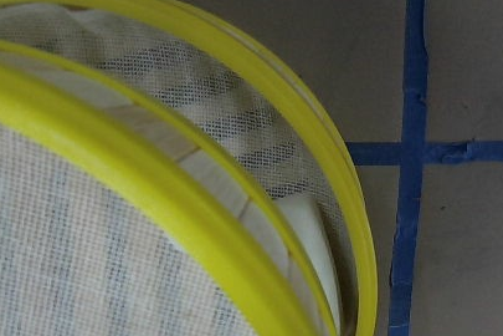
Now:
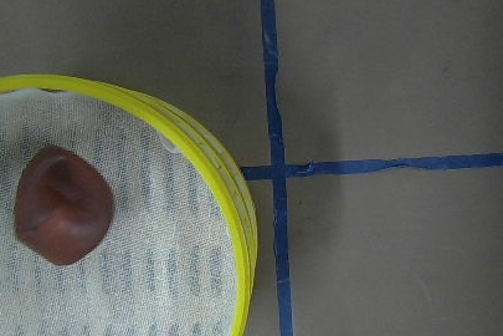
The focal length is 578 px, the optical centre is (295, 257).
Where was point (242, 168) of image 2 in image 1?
[351, 148]
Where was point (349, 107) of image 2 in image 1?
out of view
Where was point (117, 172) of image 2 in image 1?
hidden
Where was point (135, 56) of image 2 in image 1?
out of view
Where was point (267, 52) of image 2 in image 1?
out of view
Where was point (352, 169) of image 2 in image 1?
out of view
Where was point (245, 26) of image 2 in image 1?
out of view
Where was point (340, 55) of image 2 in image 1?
out of view
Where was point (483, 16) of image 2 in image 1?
out of view
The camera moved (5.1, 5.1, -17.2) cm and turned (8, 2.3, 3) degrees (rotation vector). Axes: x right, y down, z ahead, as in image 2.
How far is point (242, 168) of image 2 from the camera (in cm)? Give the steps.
Match in image 1: (351, 148)
Lens distortion: small
With the camera's turn undone = (351, 148) rotated by (-8, -2.3, -3) degrees = (323, 228)
Disparity in x = 323 - 242 = 81 px
Pixels from centre = 323 - 295 = 28 px
Depth = (focal length · move right - pixels from centre · move ahead) / disparity = (578 · 5.1 - 28 · (-17.2)) / 81 = (2947.8 - (-481.6)) / 81 = 3429.4 / 81 = 42.3 cm
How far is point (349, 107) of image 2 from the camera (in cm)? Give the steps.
Match in image 1: out of view, so can't triangulate
Depth ≈ 41.6 cm
